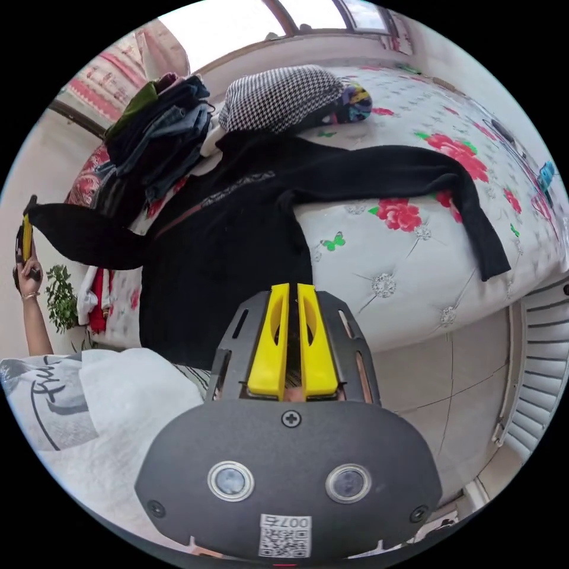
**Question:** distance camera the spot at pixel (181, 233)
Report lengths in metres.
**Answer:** 0.361 m

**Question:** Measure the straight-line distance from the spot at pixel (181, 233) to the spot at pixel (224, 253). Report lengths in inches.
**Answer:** 7.3 in

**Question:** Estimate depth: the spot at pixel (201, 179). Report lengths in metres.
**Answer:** 0.411 m

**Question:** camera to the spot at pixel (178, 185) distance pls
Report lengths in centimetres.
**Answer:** 48.3 cm

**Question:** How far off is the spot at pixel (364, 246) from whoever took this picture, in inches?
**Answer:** 8.7 in

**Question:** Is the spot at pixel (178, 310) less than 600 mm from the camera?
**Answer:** Yes

